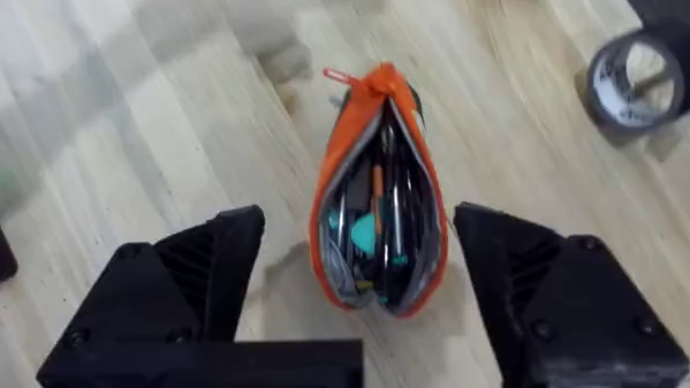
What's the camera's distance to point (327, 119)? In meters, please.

about 0.434 meters

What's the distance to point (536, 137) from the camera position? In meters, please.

about 0.443 meters

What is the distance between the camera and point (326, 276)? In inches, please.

about 13.2 inches

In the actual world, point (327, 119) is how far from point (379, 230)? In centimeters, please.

about 13.1 centimeters

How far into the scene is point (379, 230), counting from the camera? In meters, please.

about 0.385 meters

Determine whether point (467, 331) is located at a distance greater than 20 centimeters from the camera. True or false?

true

